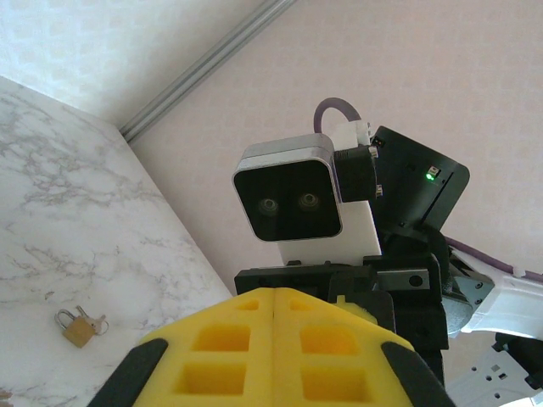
[request] How long is the brass padlock, as best you can tell? A rough figure will do.
[reply] 4 centimetres.
